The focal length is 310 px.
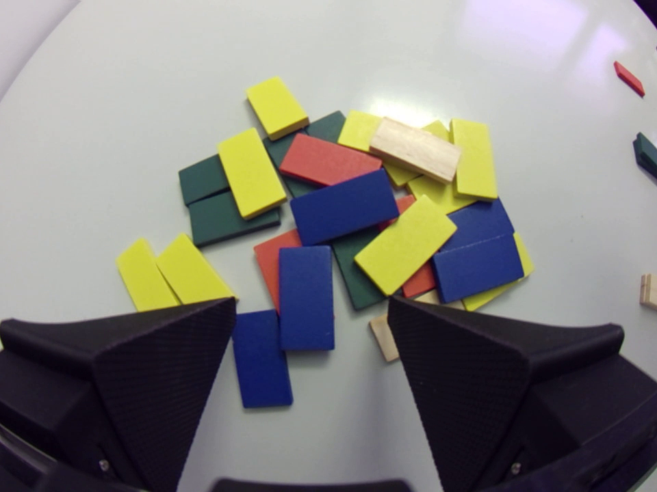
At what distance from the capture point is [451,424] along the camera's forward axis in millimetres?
71

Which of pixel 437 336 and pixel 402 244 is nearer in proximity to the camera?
pixel 437 336

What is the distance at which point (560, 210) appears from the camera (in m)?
0.136

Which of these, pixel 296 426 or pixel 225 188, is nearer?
pixel 296 426

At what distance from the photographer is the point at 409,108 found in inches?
5.98

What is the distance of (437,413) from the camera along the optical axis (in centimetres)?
7.9

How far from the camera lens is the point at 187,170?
0.143 m

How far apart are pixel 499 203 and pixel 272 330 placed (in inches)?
4.66

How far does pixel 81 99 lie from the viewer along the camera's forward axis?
0.559 feet

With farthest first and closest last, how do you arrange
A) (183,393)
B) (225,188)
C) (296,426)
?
(225,188) → (296,426) → (183,393)

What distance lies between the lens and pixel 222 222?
13.5 cm

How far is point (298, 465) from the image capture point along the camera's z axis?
11.4 cm

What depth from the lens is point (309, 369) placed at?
4.92 inches

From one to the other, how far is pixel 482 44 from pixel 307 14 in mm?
126

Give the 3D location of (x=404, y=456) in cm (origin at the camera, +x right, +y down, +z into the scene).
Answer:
(3.5, 9.5, 11.4)

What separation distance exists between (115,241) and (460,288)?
0.173 meters

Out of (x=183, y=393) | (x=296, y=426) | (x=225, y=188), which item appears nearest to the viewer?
(x=183, y=393)

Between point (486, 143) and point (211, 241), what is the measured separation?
0.140 meters

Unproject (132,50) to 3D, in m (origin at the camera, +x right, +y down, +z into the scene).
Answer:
(-0.160, -0.159, 0.179)

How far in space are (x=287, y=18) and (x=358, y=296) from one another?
0.191 metres

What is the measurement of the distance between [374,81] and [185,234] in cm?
13.0

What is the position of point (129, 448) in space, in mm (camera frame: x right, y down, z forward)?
(-43, 47, 48)
